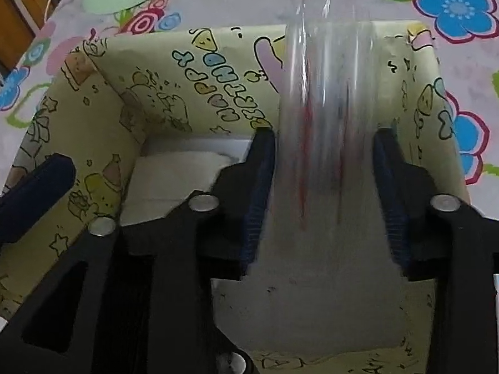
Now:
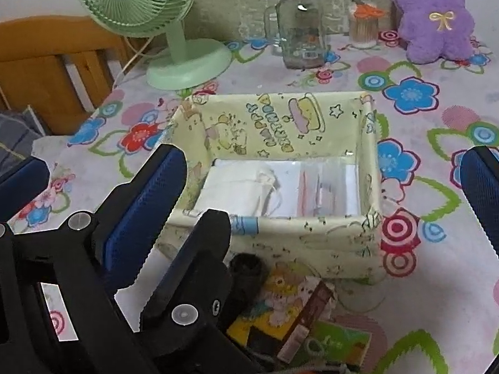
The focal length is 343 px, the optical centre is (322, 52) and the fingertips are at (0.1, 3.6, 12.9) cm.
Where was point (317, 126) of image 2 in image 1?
[310, 85]
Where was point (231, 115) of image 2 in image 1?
[151, 73]
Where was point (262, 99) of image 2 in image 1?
[200, 40]
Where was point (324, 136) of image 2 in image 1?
[324, 101]
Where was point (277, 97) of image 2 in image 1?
[230, 36]
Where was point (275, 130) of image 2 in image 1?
[233, 95]
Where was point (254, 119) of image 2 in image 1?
[192, 79]
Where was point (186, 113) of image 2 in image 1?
[74, 77]
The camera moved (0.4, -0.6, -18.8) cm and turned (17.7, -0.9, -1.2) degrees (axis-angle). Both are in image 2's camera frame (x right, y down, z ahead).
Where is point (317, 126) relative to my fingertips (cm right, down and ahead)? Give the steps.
In image 1: (310, 85)
Lens distortion: small
Without the rotation = (310, 85) rotated by (-17.7, 0.9, 1.2) degrees = (313, 199)
Disparity in y = 199 - 126 = 73 px
Pixels from centre = 199 - 52 = 147 px
Depth = (focal length * move down - pixels from centre * move ahead) / disparity = (343 * (-0.6) - 147 * (-18.8)) / 73 = (-205.8 - (-2763.6)) / 73 = 2557.8 / 73 = 35.0 cm
Right of the camera = (x - centre x) * depth / focal length = (317 - 322) * 35.0 / 343 = -0.5 cm
Down from the camera = (y - centre y) * depth / focal length = (126 - 52) * 35.0 / 343 = 7.6 cm
Offset = (right, down, depth) - fingertips = (-0.5, 7.6, 35.0) - (0.1, 3.6, 12.9) = (-0.6, 4.0, 22.1) cm
Between the fingers? no
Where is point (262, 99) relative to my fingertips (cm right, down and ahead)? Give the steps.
In image 1: (200, 40)
Lens distortion: small
Without the rotation = (200, 40) rotated by (-17.7, 0.9, 1.2) degrees = (201, 145)
Disparity in x = 201 - 262 = -61 px
Pixels from centre = 201 - 322 = -121 px
Depth = (focal length * move right - pixels from centre * move ahead) / disparity = (343 * 0.4 - (-121) * (-18.8)) / (-61) = (137.2 - 2274.8) / (-61) = -2137.6 / (-61) = 35.0 cm
Right of the camera: about -6.3 cm
Down from the camera: about 4.8 cm
Offset = (right, down, depth) - fingertips = (-6.3, 4.8, 35.0) - (0.1, 3.6, 12.9) = (-6.4, 1.2, 22.1) cm
Between the fingers? no
